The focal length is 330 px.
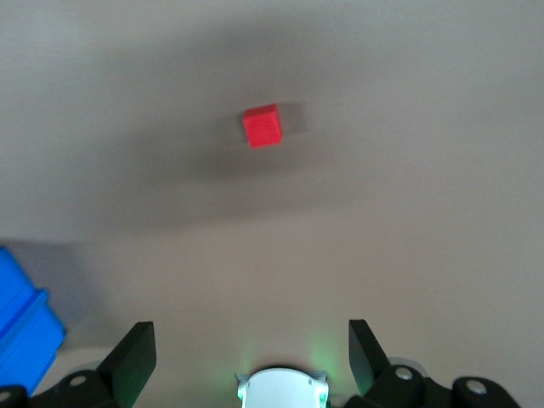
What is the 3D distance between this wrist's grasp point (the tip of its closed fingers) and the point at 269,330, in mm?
466

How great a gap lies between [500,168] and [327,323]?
1.175ft

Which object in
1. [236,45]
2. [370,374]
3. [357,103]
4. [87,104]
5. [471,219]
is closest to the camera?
[370,374]

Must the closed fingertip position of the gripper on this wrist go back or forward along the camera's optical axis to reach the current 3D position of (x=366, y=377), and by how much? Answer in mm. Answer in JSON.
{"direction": "back", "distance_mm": 44}

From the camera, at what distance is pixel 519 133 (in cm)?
37.5

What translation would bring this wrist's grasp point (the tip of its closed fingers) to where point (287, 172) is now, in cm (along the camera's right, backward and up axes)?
(2.8, -26.1, 10.3)

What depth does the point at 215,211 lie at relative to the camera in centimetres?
46.6

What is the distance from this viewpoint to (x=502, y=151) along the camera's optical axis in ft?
1.273

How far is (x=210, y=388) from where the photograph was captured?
725 millimetres

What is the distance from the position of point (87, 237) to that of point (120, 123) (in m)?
0.211

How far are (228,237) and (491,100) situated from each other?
14.65 inches

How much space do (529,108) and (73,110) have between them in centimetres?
53.0

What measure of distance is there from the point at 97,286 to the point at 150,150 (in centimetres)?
29.8

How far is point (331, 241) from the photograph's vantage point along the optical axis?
0.479 metres

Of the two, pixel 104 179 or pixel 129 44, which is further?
pixel 104 179

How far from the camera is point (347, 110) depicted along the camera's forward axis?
37.7 cm

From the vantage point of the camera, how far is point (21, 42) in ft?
1.191

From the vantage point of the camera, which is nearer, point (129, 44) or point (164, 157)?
point (129, 44)

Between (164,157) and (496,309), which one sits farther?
(496,309)

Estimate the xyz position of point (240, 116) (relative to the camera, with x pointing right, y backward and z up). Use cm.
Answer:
(-3.9, -39.0, 10.6)

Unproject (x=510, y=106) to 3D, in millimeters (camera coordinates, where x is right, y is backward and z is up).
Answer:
(261, -360, 109)

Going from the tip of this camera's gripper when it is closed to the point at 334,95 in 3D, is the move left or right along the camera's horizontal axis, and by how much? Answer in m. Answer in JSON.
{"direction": "right", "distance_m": 0.079}

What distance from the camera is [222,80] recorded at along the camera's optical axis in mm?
369

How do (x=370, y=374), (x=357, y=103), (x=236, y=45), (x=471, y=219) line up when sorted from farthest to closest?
(x=471, y=219)
(x=357, y=103)
(x=236, y=45)
(x=370, y=374)

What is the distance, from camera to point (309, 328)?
1.929ft

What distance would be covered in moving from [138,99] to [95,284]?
0.352 m

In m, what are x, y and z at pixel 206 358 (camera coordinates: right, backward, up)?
(-0.136, -0.662, -0.310)
